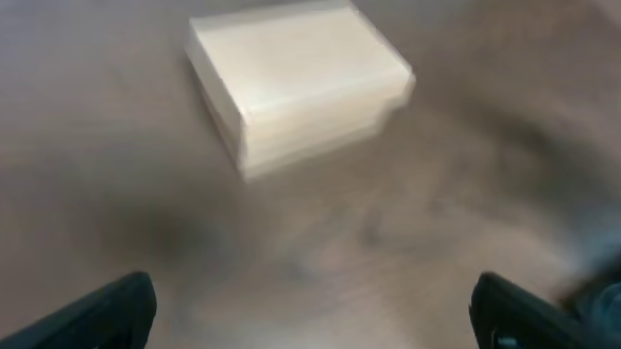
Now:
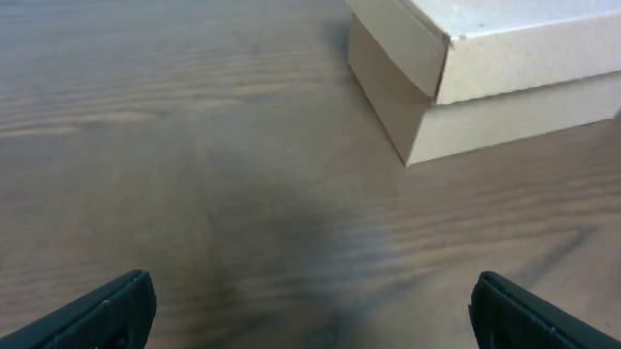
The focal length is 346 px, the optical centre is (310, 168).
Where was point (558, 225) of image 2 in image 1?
[334, 210]
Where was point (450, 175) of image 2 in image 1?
[272, 185]
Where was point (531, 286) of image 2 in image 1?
[313, 250]
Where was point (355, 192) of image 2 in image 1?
[208, 204]
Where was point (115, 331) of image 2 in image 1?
on the gripper
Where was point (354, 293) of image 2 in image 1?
[208, 271]
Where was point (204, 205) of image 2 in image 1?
[97, 228]
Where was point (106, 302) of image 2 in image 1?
on the gripper
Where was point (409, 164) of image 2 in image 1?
[245, 180]
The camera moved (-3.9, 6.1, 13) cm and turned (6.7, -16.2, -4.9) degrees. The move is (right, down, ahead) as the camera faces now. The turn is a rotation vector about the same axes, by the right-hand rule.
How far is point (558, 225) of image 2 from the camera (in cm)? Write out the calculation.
In image 1: (334, 210)
Lens distortion: small
With the camera's turn undone = (334, 210) rotated by (-6.7, 16.2, 4.9) degrees = (433, 263)
Shift in x = 433 − 558 = -125 px
Pixels from centre = 433 − 310 = 123 px
Depth = (focal length × move right − pixels from centre × move ahead) / shift = (346 × (-3.9) − 123 × 13) / (-125) = (-1349.4 − 1599) / (-125) = -2948.4 / (-125) = 23.6 cm
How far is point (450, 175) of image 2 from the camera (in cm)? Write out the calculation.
In image 1: (272, 185)
Lens distortion: small
With the camera's turn undone = (272, 185) rotated by (-6.7, 16.2, 4.9) degrees = (368, 227)
Shift in x = 368 − 450 = -82 px
Pixels from centre = 368 − 310 = 58 px
Depth = (focal length × move right − pixels from centre × move ahead) / shift = (346 × (-3.9) − 58 × 13) / (-82) = (-1349.4 − 754) / (-82) = -2103.4 / (-82) = 25.7 cm
